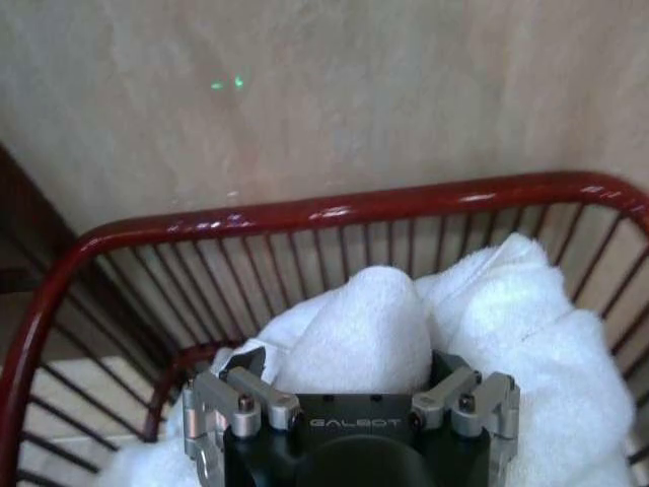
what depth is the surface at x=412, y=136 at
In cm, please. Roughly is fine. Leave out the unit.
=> 21
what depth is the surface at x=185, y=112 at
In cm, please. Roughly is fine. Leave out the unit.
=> 20
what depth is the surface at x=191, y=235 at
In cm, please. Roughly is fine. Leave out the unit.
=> 25
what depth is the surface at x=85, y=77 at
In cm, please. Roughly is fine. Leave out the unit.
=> 19
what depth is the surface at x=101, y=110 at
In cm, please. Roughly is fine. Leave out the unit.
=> 20
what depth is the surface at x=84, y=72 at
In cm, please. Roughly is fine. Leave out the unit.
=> 19
